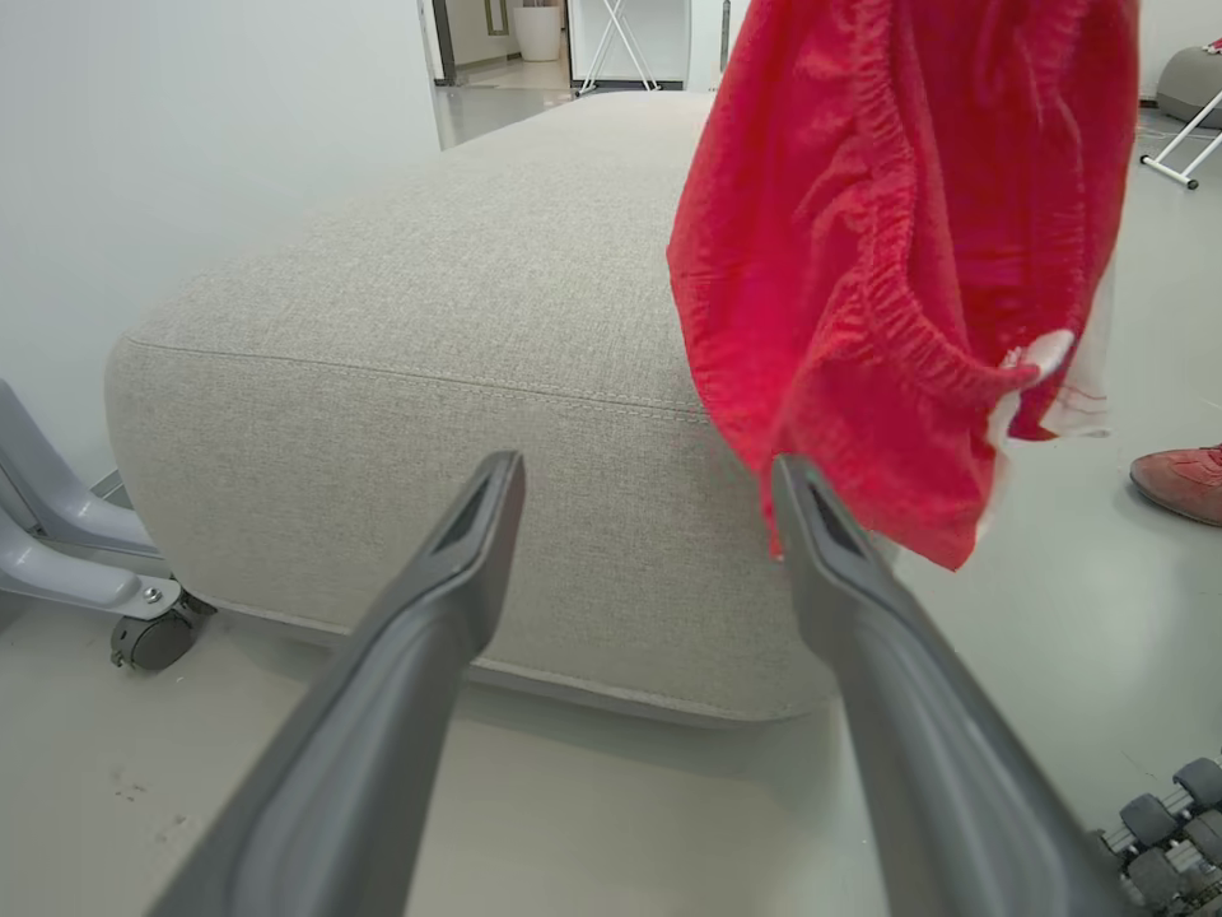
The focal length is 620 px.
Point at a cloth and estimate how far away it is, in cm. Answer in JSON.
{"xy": [898, 220], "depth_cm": 18.6}
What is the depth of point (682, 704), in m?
0.413
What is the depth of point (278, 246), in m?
0.447
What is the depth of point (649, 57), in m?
3.393
